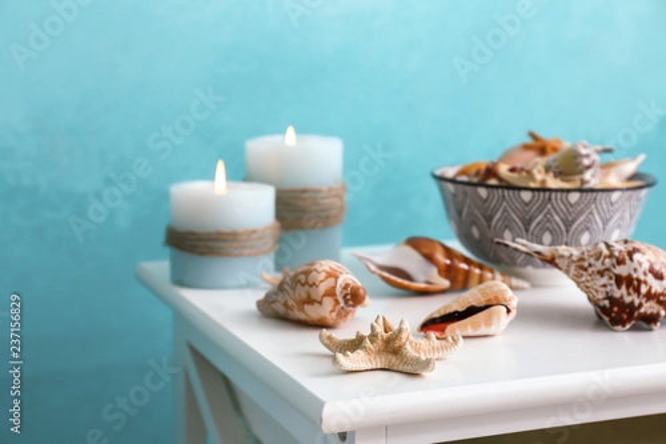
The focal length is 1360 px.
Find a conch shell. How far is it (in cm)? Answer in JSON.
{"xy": [432, 268], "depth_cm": 90.6}
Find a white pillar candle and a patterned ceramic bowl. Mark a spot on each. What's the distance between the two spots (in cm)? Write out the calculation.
White pillar candle: pixel (299, 175), depth ≈ 96.0 cm
Patterned ceramic bowl: pixel (537, 216), depth ≈ 91.1 cm
Offset across the image ≈ 16.4 cm
Depth offset = 96.0 - 91.1 = 4.9 cm
Total distance = √(offset across the image² + depth offset²) = √(16.4² + 4.9²) = 17.1 cm
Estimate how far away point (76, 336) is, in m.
1.240
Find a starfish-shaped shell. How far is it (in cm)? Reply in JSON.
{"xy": [389, 348], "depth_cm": 75.8}
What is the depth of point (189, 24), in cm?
123.0
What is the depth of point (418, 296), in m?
0.911
